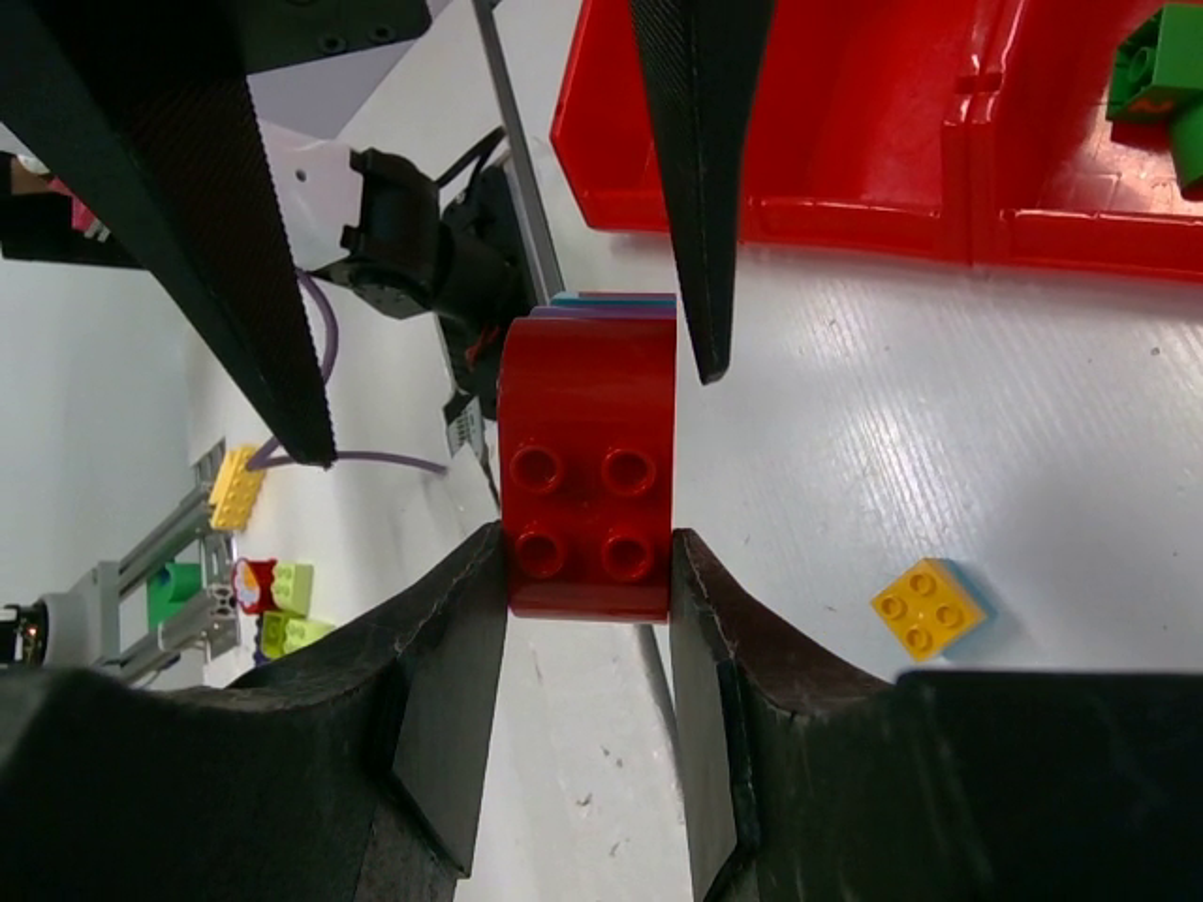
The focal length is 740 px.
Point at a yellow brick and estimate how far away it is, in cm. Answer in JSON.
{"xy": [925, 609], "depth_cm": 30.5}
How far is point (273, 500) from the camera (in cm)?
76.7
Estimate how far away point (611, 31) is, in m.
0.438
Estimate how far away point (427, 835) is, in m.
0.086
